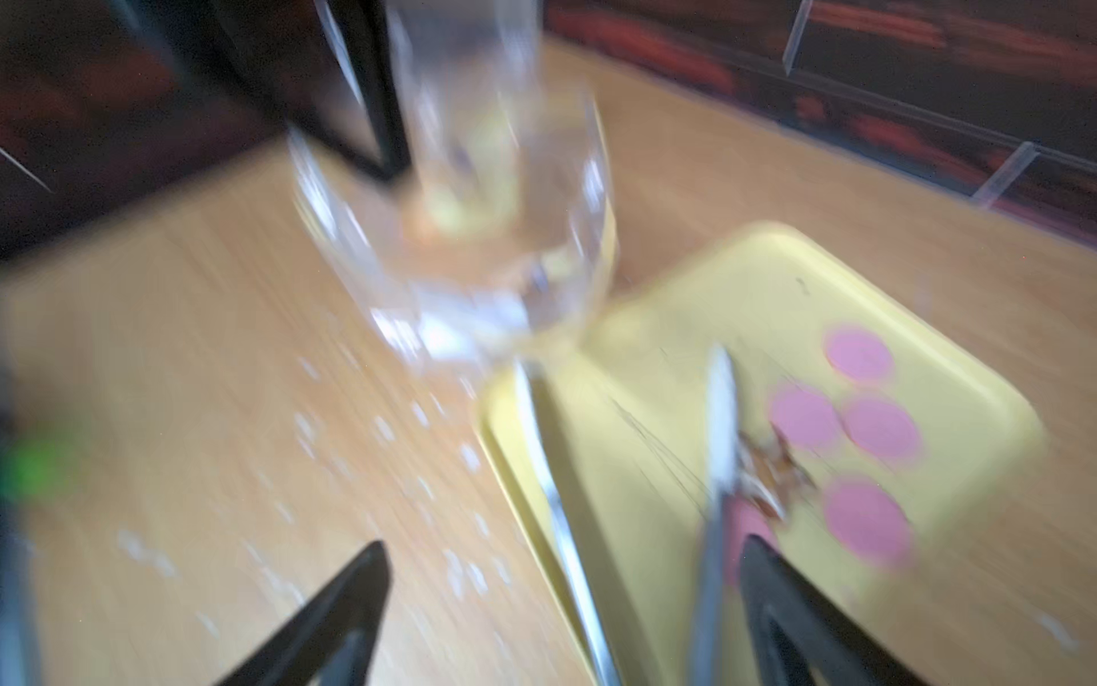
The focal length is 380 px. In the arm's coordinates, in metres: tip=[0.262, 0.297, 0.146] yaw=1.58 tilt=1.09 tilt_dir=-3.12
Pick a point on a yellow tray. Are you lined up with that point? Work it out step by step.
Yellow tray: at (684, 284)
Where the gripper would land if lowered straight down: (565, 599)
Error right in the image ≈ 0.099 m
Error up in the image ≈ 0.204 m
Image right, in the arm's axes = (cos(yaw), sin(yaw)) = (cos(1.58), sin(1.58)) = (-0.009, 1.000)
Image up, in the arm's axes = (-sin(yaw), cos(yaw)) = (-1.000, -0.009)
Move = error right · image right + error up · image up = 0.099 · (-0.009, 1.000) + 0.204 · (-1.000, -0.009) = (-0.205, 0.097) m
New position = tip + move = (0.262, 0.297) + (-0.205, 0.097) = (0.057, 0.394) m
Length of the move = √((-0.205)² + 0.097²) = 0.227 m
Lined up (within 0.02 m)? 0.227 ≥ 0.02, so no
